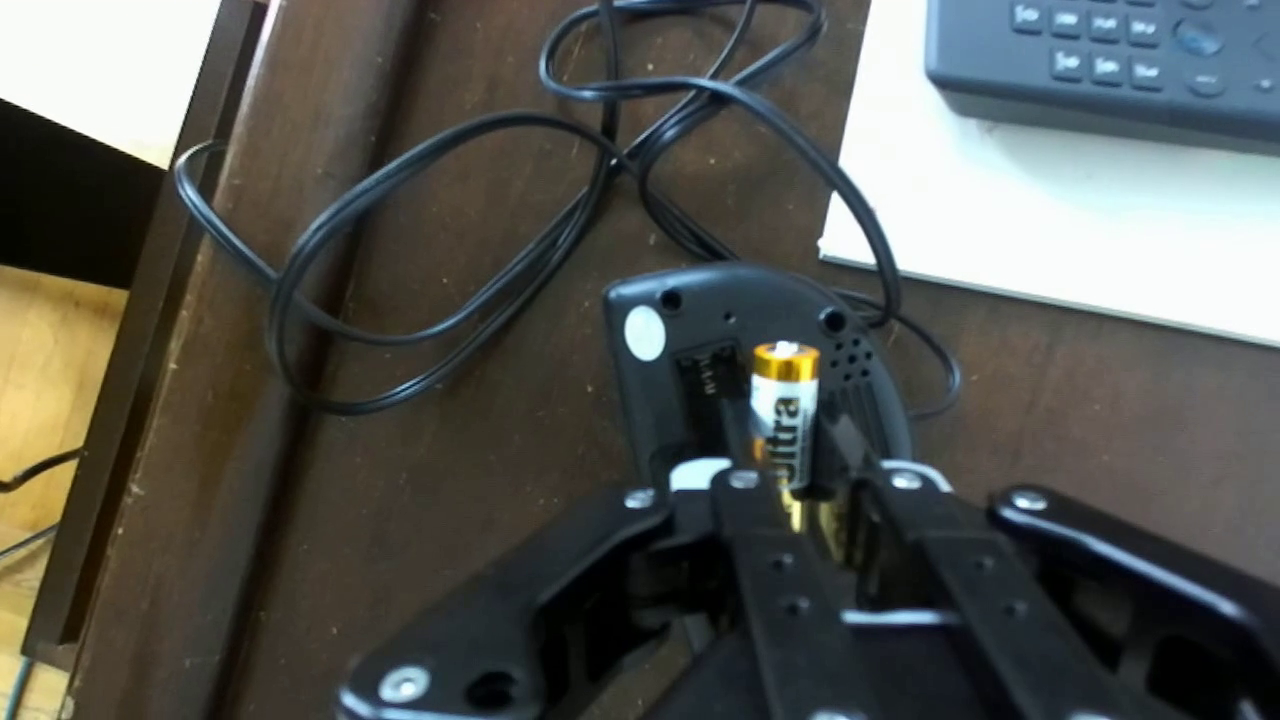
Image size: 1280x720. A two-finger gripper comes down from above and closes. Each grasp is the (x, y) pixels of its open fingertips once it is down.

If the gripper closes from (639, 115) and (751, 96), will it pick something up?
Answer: No

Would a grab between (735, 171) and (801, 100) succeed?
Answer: Yes

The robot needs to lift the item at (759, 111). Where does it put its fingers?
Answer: [[721, 163], [773, 83]]

